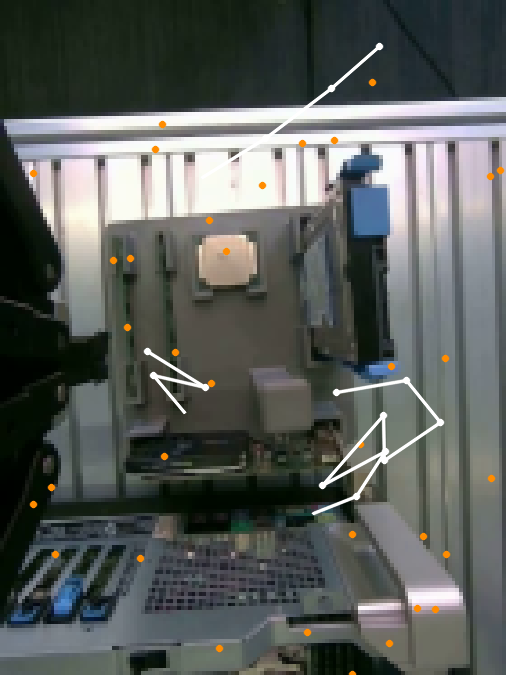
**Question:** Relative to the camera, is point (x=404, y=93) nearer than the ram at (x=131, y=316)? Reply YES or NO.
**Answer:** NO

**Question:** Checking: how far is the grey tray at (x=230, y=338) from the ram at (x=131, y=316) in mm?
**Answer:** 89 millimetres

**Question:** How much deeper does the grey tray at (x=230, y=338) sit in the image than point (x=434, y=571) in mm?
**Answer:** 135 millimetres

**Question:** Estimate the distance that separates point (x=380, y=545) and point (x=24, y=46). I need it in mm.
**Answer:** 1569 millimetres

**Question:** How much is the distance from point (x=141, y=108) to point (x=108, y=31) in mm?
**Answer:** 257 millimetres

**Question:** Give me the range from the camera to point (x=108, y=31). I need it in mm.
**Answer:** 1223 millimetres

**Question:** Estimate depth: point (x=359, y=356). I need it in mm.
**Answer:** 225 millimetres

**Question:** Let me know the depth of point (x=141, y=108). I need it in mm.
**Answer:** 1220 millimetres

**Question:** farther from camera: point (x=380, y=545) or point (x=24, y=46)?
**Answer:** point (x=24, y=46)

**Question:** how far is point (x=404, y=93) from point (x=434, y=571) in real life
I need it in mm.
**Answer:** 1393 millimetres

